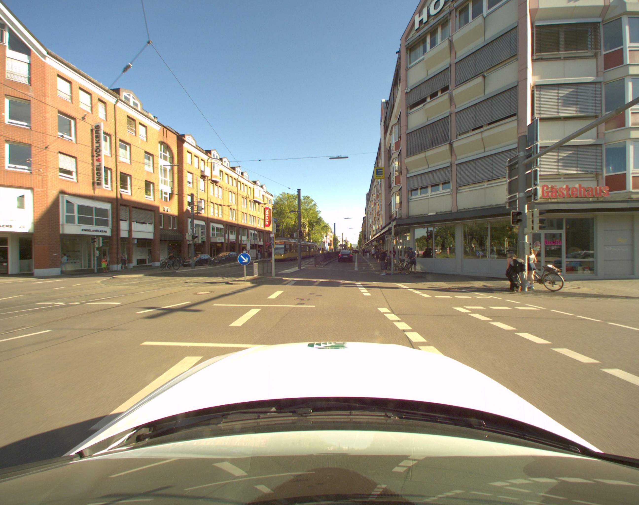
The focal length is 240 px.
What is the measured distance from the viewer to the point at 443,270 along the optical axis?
51.0 ft

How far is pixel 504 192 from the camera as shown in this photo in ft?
40.9

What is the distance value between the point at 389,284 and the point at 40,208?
85.9 feet

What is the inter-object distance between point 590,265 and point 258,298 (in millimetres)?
16473

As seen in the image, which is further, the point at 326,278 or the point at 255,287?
the point at 326,278

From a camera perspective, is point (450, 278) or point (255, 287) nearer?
point (255, 287)

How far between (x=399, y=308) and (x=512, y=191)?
8.89m

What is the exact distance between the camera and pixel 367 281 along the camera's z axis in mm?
12181

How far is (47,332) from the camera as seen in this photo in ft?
15.3

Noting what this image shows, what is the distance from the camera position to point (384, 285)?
35.6 ft

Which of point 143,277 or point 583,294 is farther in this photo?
point 143,277

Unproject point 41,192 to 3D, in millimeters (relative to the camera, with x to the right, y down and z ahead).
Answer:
(-21629, -4409, 18284)

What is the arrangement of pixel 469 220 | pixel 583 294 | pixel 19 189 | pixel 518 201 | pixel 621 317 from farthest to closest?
pixel 19 189
pixel 469 220
pixel 518 201
pixel 583 294
pixel 621 317

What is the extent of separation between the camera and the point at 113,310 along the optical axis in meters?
6.36

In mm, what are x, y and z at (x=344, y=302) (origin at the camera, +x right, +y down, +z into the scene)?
(608, 1529, 7168)

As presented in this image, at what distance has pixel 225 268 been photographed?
21.6 metres

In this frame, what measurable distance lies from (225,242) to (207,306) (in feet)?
130

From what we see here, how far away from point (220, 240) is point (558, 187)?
4121 centimetres

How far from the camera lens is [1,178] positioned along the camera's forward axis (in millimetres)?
17122

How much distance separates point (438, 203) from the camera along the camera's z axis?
49.8 feet

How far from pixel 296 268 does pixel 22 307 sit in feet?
46.2

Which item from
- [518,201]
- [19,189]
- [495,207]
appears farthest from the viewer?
[19,189]

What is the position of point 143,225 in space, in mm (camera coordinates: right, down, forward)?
(-20485, -2829, 27154)
